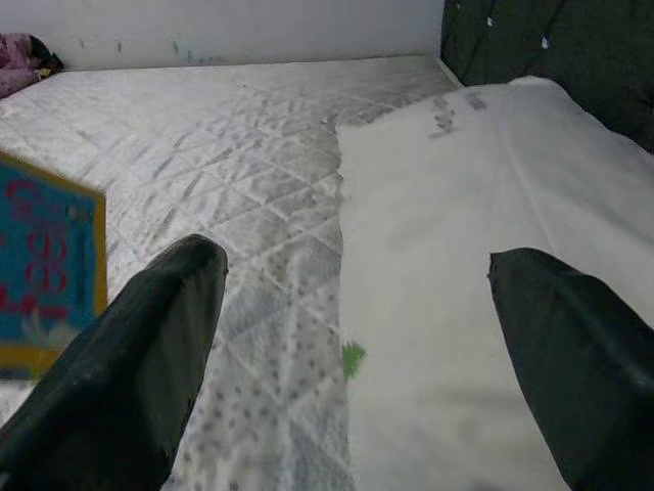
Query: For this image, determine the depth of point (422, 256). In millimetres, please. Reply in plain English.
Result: The range from the camera to point (422, 256) is 327 mm.
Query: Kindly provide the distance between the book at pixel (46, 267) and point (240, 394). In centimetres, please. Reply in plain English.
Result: A straight line from the book at pixel (46, 267) to point (240, 394) would be 19.4 cm long.
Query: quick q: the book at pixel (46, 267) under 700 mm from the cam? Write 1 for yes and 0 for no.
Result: 1
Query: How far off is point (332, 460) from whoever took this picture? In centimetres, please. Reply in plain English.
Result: Point (332, 460) lies at roughly 33.9 cm from the camera.
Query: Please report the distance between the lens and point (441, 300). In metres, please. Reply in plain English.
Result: Measured from the camera, point (441, 300) is 0.288 m away.
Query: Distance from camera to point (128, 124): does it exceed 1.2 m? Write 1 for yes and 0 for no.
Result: 0
